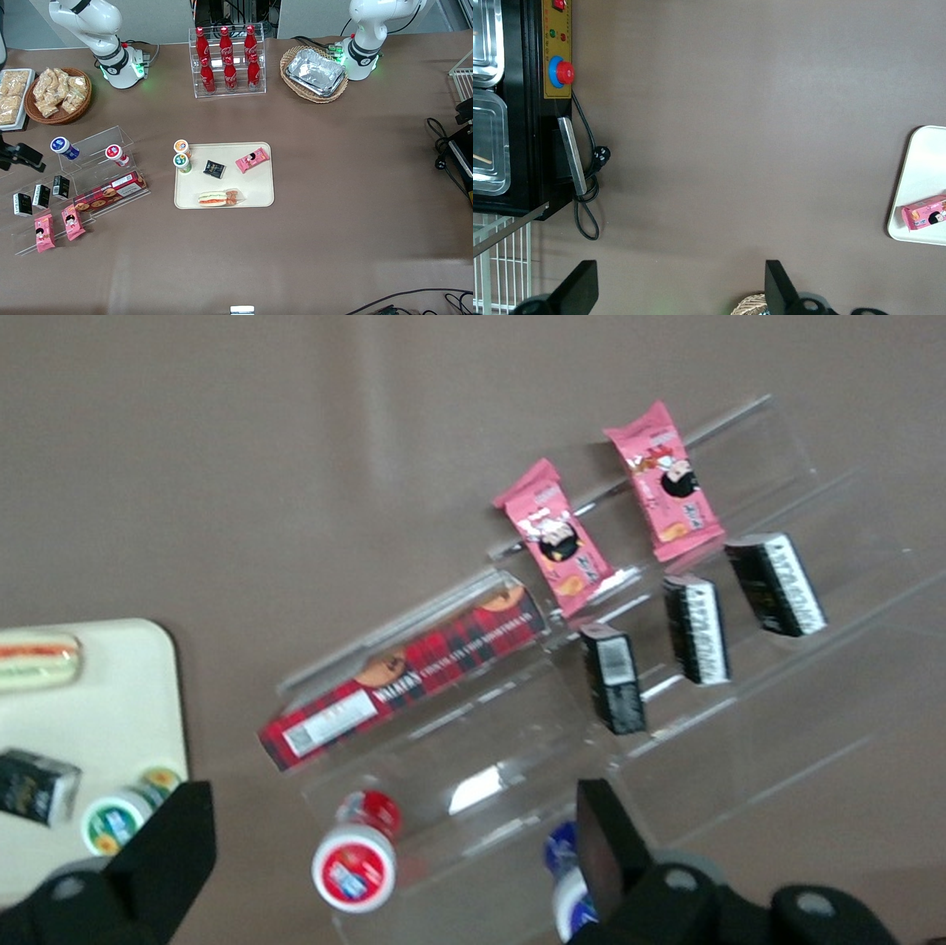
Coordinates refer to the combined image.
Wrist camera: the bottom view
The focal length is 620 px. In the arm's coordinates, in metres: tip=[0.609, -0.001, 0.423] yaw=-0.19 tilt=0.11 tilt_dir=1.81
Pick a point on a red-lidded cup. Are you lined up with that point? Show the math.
Red-lidded cup: at (353, 863)
Spot straight below the gripper: (449, 632)
Offset right in the picture ≈ -0.067 m
Offset up in the picture ≈ -0.151 m
Picture right, in the arm's axes = (cos(yaw), sin(yaw)) = (cos(-0.19), sin(-0.19)) = (0.982, -0.189)
Picture up, in the arm's axes = (-sin(yaw), cos(yaw)) = (0.189, 0.982)
Move = offset right * picture right + offset up * picture up = -0.067 * (0.982, -0.189) + (-0.151) * (0.189, 0.982) = (-0.094, -0.136) m
Target = tip + move = (0.609, -0.001) + (-0.094, -0.136) = (0.515, -0.137) m
Distance to move = sqrt((-0.094)^2 + (-0.136)^2) = 0.165 m
Lined up (within 0.02 m)? 0.165 >= 0.02, so no
